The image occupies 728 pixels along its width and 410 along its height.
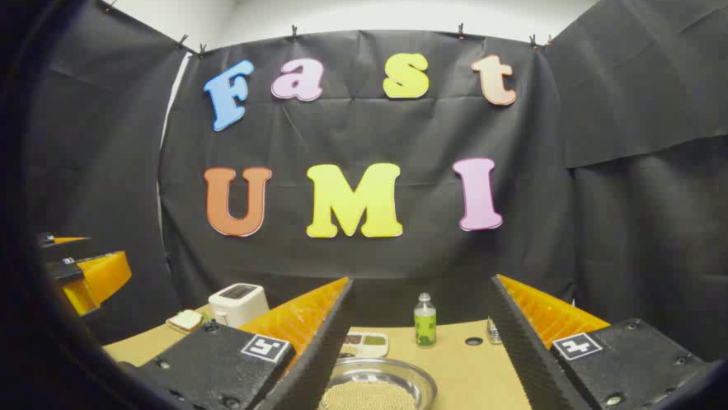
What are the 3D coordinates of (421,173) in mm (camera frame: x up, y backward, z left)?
(134, -988, -218)

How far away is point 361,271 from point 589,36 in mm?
1468

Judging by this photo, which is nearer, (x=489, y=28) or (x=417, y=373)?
(x=417, y=373)

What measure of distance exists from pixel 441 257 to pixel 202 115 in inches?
47.67

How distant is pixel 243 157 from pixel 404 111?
69.4cm

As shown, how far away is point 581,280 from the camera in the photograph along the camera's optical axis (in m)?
0.75

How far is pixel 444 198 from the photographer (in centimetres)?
96.8

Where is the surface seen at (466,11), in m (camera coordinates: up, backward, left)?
(1.408, -1.178, -0.586)

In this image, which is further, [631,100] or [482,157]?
[482,157]

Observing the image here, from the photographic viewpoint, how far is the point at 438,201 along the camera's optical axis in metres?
0.97

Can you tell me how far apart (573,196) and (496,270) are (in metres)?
0.48

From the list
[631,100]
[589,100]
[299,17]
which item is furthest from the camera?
[299,17]

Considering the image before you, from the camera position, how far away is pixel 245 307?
0.69 meters

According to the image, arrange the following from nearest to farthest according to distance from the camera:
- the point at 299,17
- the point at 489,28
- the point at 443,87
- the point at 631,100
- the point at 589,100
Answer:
the point at 631,100
the point at 589,100
the point at 443,87
the point at 489,28
the point at 299,17

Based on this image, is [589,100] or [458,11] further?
[458,11]

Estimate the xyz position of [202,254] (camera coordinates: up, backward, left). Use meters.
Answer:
(-0.248, -0.952, 0.691)

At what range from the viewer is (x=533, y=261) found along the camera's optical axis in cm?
87.7

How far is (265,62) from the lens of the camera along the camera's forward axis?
3.342 feet

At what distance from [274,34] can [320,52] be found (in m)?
0.60

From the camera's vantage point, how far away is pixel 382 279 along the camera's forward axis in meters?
0.98

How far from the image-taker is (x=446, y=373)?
532 mm

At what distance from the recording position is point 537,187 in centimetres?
89.4

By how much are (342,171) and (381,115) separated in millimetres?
299
